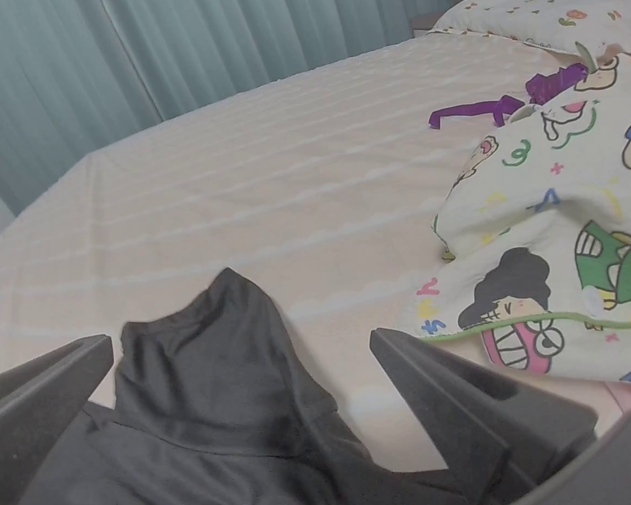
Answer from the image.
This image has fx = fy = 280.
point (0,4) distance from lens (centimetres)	48.5
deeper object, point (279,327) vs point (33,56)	point (33,56)
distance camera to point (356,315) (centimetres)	21.3
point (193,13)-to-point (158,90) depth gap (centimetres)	20.3
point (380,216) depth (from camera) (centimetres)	28.4
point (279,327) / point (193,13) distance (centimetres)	137.1
